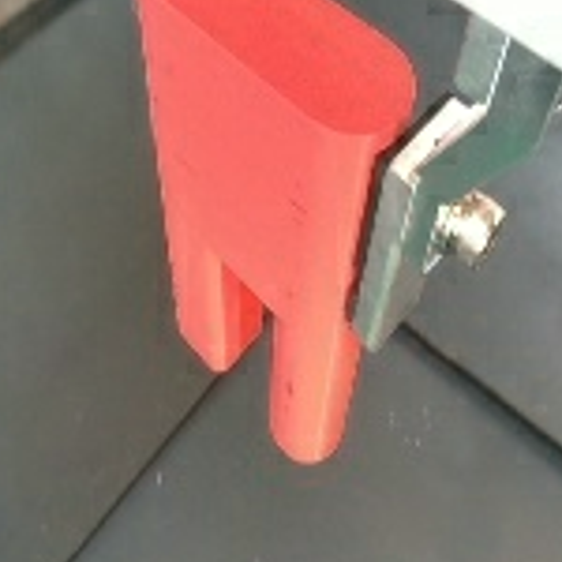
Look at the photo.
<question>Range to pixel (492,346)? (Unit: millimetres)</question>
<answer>around 420mm</answer>
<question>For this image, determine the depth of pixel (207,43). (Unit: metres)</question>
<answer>around 0.122m</answer>
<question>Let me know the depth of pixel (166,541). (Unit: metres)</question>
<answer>around 0.372m</answer>
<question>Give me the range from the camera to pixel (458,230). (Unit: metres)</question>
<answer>around 0.112m</answer>
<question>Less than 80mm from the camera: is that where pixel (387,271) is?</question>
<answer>no</answer>
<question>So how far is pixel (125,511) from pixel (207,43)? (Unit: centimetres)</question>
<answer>around 31.4cm</answer>
